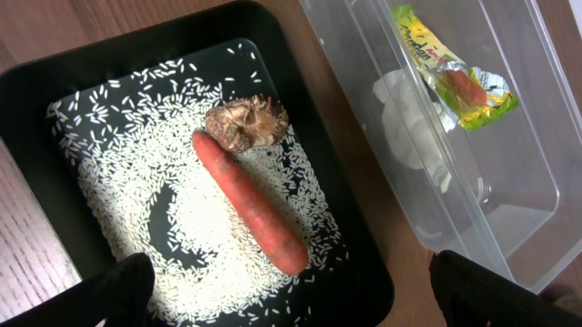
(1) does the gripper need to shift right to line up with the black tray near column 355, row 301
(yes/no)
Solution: Yes
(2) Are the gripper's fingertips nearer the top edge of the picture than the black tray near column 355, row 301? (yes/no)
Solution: Yes
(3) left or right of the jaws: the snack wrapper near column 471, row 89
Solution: Right
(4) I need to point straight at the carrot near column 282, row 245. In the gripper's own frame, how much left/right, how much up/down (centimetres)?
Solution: Left 1 centimetre; down 8 centimetres
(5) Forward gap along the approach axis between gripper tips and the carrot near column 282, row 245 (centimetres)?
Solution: Roughly 10 centimetres
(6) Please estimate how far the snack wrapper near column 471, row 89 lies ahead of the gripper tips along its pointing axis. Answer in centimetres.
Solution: Roughly 16 centimetres
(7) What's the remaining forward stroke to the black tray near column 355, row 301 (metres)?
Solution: Roughly 0.11 metres
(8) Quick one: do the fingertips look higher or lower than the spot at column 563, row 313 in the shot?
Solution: Higher
